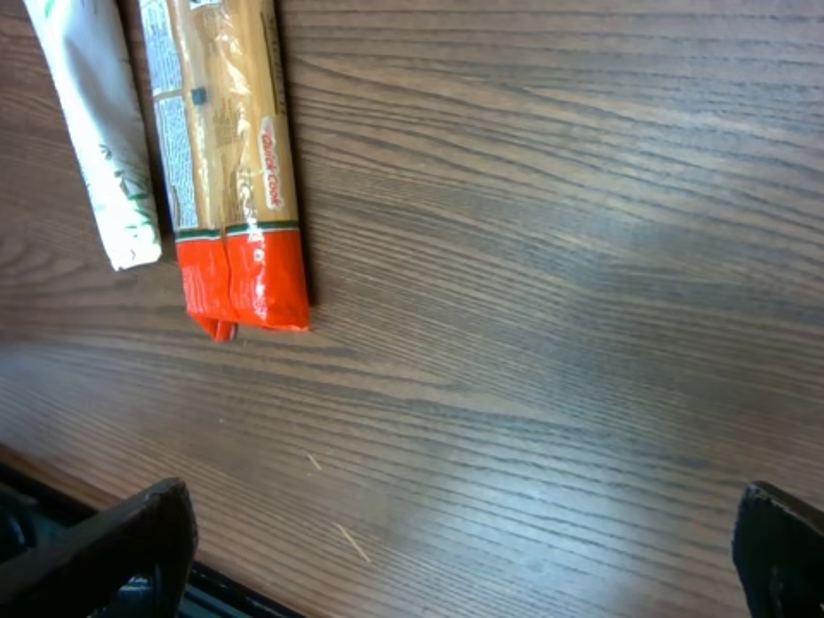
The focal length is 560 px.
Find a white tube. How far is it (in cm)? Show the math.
Pixel: (79, 31)
Edges: (71, 136), (140, 114)
Apparent span = √((140 − 71)² + (136 − 114)²) = 72 px
Actual span ≈ 4.2 cm
Distance from the camera = focal length × actual span / apparent span = 560 × 4.2 / 72 = 32.7 cm
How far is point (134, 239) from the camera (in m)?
0.343
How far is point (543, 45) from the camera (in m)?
0.274
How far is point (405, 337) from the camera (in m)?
0.328
